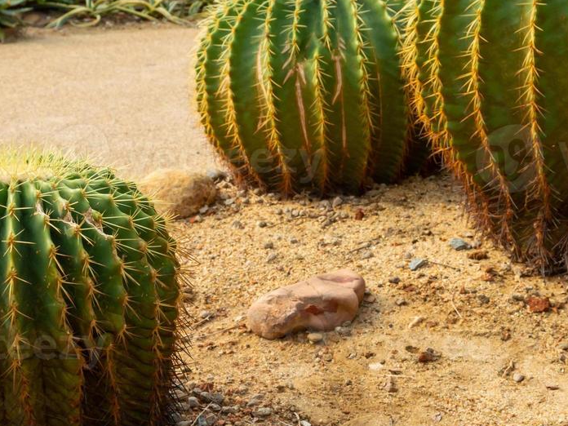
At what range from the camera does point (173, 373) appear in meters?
2.37

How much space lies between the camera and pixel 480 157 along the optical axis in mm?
2917

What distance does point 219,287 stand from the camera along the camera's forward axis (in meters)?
3.18

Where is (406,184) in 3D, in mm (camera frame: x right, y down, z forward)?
(437, -100, 3838)

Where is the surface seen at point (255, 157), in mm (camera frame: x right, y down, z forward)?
(-99, -190, 3746)

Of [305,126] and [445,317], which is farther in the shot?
[305,126]

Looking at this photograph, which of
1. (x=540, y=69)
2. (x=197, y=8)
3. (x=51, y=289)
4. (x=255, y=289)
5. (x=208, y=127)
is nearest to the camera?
(x=51, y=289)

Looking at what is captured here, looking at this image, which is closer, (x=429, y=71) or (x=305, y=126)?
(x=429, y=71)

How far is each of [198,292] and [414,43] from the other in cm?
94

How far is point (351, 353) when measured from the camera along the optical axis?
2.74m

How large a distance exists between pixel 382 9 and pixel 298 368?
1.44 m

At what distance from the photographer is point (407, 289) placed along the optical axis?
3053mm

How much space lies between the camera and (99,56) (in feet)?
21.9

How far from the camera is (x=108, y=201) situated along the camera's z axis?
2046mm

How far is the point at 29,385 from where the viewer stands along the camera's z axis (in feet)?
6.36

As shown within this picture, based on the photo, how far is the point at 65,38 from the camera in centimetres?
721

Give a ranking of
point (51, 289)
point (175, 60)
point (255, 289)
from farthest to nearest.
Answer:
point (175, 60) → point (255, 289) → point (51, 289)

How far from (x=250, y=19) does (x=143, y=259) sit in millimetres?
1801

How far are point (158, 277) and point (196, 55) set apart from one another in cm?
184

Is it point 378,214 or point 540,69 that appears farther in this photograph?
point 378,214

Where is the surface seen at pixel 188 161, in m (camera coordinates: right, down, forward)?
(-0.39, -0.21, 4.49)

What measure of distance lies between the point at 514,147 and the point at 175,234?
46.7 inches

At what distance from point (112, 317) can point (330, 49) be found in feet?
5.79
